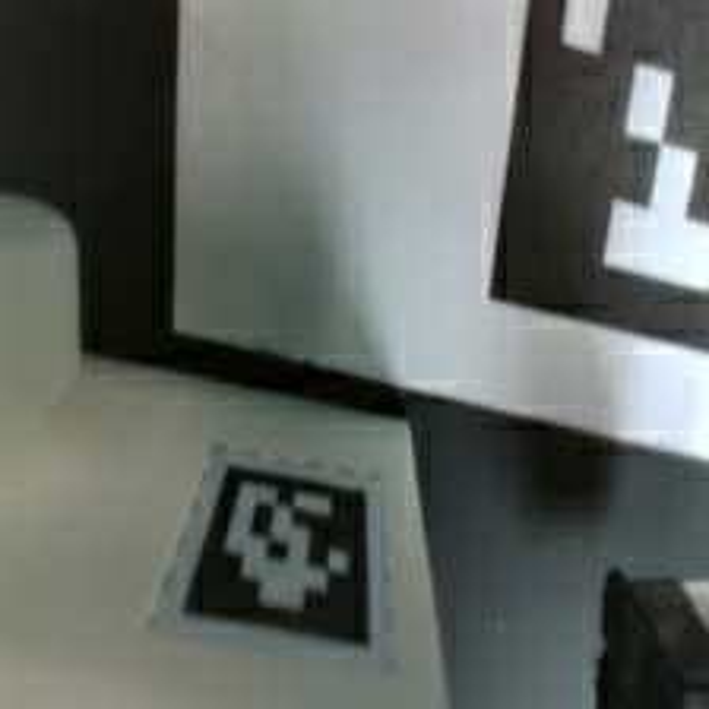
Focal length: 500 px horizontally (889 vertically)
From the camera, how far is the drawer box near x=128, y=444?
I'd estimate 72 millimeters.
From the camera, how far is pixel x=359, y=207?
I'd estimate 84 millimeters.
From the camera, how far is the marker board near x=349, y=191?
I'd estimate 84 millimeters.
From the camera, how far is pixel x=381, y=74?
I'd estimate 81 millimeters.
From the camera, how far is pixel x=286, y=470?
I'd estimate 74 millimeters.
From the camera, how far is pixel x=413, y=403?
I'd estimate 91 millimeters.
